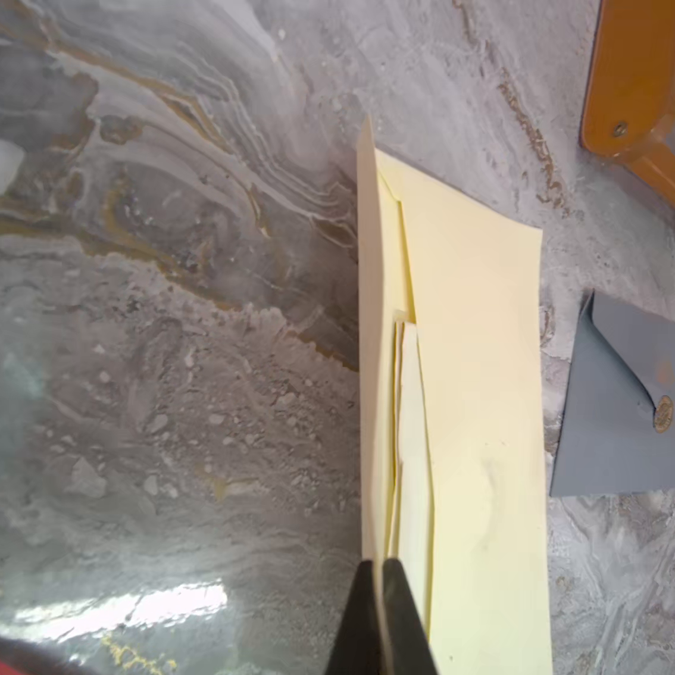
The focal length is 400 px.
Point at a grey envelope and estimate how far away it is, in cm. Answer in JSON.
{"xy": [641, 361], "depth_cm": 26.1}
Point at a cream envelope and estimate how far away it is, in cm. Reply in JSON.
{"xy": [446, 261], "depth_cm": 16.2}
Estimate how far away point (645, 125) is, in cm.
18.0
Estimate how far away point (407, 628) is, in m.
0.072
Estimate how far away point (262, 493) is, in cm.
13.4
